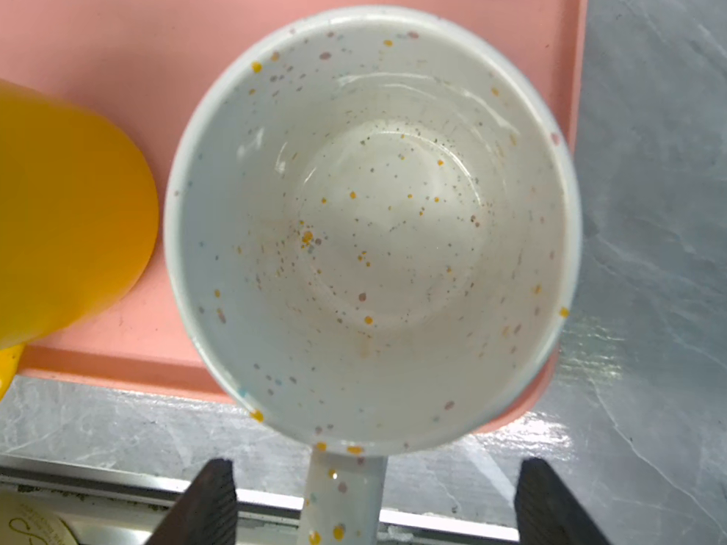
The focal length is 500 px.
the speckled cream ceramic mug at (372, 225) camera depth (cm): 19.1
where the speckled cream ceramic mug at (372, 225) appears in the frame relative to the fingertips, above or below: above
